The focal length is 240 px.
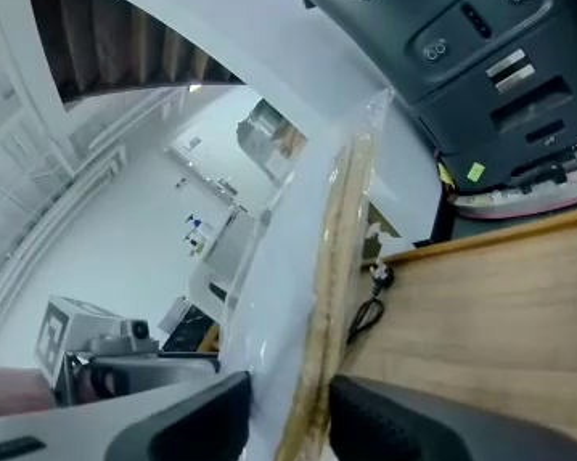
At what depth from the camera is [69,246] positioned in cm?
245.5

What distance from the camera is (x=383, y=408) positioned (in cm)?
5.7

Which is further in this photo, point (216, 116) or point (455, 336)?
point (216, 116)

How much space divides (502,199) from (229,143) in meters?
3.638

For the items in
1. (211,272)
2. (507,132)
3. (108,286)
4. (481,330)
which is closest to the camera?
(481,330)

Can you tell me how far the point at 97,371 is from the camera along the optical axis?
134 millimetres

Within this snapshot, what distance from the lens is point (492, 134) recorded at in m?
0.495

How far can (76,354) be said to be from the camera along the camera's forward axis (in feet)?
0.451

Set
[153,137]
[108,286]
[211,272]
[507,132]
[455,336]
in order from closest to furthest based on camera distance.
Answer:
[455,336] < [211,272] < [507,132] < [108,286] < [153,137]

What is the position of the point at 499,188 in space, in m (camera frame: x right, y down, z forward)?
(0.604, -0.138, 0.575)

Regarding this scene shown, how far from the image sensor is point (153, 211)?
299.4 centimetres

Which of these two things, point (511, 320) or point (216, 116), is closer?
point (511, 320)

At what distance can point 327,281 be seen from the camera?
0.317 feet

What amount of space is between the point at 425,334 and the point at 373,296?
11.5 centimetres

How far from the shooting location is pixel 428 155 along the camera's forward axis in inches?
34.64

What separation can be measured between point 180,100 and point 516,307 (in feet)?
13.969

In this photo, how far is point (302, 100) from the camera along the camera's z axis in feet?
2.055

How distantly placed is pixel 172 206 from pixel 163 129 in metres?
1.229

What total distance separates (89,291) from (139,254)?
0.777 m

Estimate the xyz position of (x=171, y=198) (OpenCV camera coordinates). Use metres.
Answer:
(-1.573, -0.457, 3.129)

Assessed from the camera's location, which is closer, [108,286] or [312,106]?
[312,106]

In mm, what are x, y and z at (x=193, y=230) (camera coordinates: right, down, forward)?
(-390, -5, 972)

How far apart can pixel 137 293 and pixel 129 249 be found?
21.73 inches
